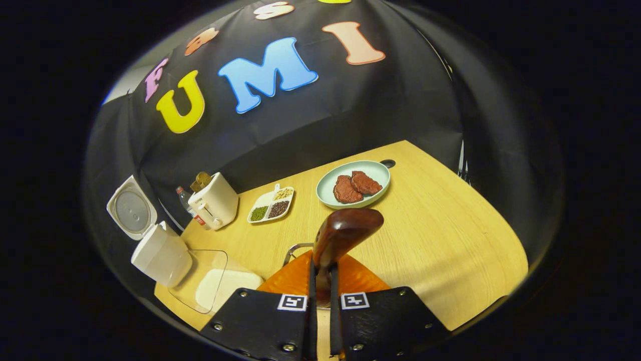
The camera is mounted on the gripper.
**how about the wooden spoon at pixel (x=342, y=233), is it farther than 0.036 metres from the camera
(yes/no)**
Yes.

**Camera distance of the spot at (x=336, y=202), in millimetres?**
I'd say 375 millimetres.

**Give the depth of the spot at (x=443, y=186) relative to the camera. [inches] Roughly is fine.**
The camera is 11 inches from the spot at (x=443, y=186).

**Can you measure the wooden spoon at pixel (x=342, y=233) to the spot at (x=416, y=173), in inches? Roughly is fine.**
Somewhere around 14 inches.

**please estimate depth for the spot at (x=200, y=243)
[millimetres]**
About 443 millimetres from the camera.

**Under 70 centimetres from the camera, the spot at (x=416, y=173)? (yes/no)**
Yes.

